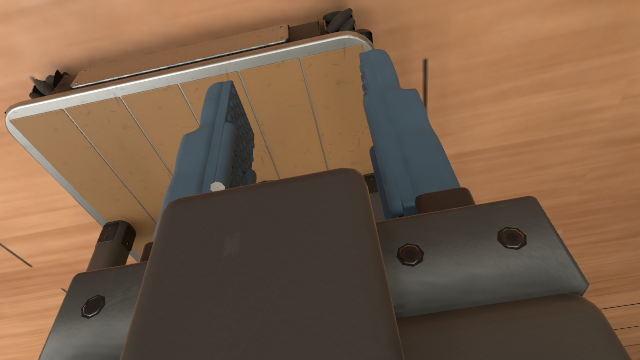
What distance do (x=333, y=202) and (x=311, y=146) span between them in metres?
0.61

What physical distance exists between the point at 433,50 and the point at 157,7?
1.554ft

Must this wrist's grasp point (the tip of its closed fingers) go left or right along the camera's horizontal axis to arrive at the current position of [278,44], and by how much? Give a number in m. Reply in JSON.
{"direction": "left", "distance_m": 0.054}

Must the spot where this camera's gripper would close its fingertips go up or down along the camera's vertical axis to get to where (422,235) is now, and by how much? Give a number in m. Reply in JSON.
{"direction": "down", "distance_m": 0.043}

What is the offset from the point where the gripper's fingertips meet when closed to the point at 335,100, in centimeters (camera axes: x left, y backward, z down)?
(-3.1, -44.3, -8.9)

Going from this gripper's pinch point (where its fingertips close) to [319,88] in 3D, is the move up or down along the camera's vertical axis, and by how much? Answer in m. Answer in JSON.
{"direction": "up", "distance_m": 0.104}

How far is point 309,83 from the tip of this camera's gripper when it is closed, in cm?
43.2

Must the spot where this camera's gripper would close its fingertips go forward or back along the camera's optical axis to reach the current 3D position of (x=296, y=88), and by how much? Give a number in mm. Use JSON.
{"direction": "forward", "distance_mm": 423}

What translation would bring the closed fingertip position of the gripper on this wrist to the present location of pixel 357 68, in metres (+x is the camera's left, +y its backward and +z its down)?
(-0.061, -0.406, -0.128)

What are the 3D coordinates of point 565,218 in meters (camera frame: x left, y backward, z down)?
(-0.702, -1.107, 0.110)

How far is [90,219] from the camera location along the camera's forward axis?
37.90 inches

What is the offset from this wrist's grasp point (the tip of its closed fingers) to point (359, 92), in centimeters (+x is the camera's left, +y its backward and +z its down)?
(-6.7, -43.6, -10.0)

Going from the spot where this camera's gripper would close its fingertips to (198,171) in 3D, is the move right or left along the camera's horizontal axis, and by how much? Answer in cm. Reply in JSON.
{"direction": "left", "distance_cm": 2.8}

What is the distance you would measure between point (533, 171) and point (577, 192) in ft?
0.59

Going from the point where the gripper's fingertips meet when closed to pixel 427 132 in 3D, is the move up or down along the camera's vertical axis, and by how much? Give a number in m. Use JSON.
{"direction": "down", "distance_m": 0.020}

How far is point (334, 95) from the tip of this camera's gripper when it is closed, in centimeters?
44.8

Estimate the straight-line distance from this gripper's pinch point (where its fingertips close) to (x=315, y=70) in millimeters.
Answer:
423

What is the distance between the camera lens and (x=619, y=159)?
947mm

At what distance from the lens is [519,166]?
0.94 m

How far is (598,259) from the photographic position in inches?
50.72
